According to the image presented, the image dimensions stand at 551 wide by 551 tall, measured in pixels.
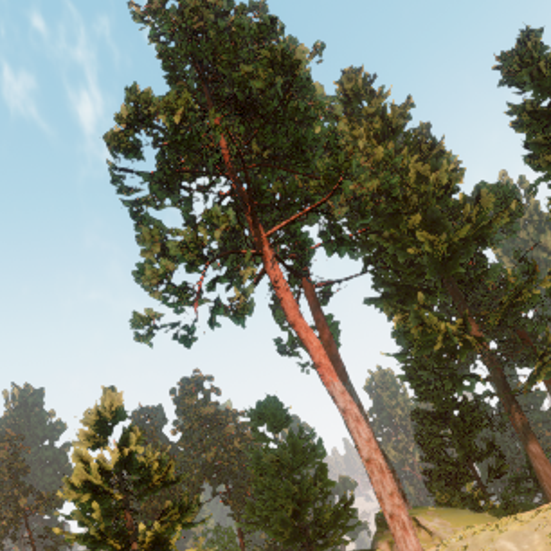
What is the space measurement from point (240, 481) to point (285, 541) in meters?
25.0

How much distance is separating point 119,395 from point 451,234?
31701mm

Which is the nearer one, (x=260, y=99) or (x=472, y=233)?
(x=260, y=99)

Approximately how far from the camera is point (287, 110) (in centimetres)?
4430

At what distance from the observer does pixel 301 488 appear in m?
41.9

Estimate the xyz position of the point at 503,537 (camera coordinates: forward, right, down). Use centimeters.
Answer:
(3158, 1287, 1492)

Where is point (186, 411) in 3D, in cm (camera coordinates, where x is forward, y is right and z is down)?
(7049, -1126, 1729)

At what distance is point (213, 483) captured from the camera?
2611 inches

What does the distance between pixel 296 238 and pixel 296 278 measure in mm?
2945

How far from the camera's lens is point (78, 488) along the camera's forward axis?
33.0 meters

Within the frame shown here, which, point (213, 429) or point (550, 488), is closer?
point (550, 488)

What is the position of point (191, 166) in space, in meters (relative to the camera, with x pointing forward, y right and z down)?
(41.65, -5.98, -7.46)

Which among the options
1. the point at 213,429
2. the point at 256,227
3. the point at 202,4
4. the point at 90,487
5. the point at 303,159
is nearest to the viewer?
the point at 90,487

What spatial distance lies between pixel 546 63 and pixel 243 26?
1231 inches

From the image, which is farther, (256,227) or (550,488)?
(550,488)

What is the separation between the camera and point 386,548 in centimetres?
3918

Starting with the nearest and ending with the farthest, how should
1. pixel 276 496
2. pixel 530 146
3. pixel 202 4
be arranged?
pixel 276 496 < pixel 202 4 < pixel 530 146

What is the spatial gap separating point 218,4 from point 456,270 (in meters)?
30.0

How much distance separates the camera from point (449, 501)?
5078 cm

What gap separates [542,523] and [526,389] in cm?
1696

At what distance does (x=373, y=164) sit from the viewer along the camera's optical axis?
60696mm

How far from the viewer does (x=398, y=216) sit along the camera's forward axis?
54395mm

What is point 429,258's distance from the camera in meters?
51.6
